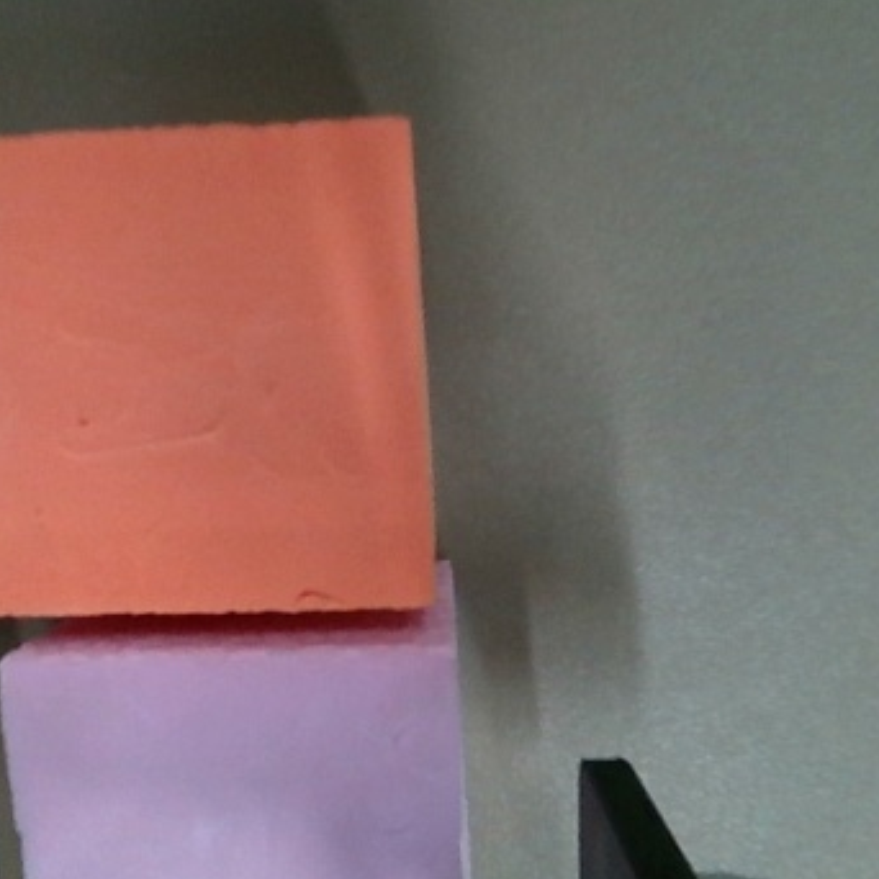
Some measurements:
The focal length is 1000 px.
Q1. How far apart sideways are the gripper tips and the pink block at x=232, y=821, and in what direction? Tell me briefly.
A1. Maybe 0.005 m left.

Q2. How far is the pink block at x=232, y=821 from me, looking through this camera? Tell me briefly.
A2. Its depth is about 0.124 m.

